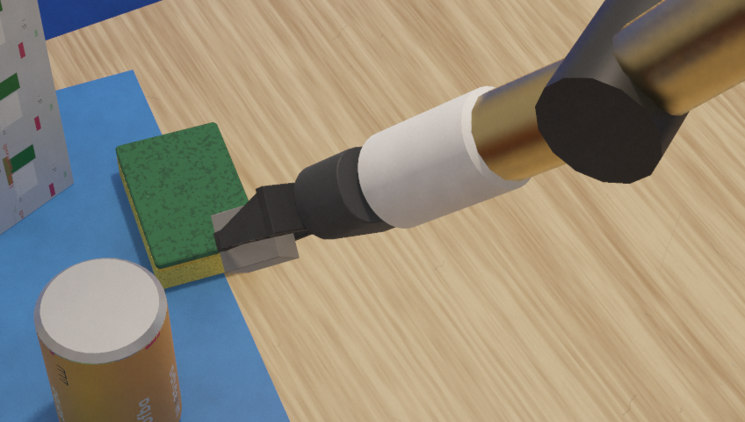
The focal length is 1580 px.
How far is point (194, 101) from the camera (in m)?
1.140
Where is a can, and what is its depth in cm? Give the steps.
Position in the image: (108, 344)
Edge pixels: (42, 354), (172, 335)
Size in pixels = sqrt((172 - 42)**2 + (354 - 335)**2) = 131 px
Actual size ~ 7.2 cm
Depth = focal length * actual size / size in pixels = 1580 * 7.2 / 131 = 86.8 cm
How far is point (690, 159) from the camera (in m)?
1.108
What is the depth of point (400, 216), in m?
0.732
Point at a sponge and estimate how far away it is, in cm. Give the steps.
Position in the image: (180, 199)
Edge pixels: (136, 221), (241, 184)
Size in pixels = sqrt((241 - 136)**2 + (221 - 184)**2) = 111 px
Actual size ~ 7.3 cm
Depth = focal length * actual size / size in pixels = 1580 * 7.3 / 111 = 103.9 cm
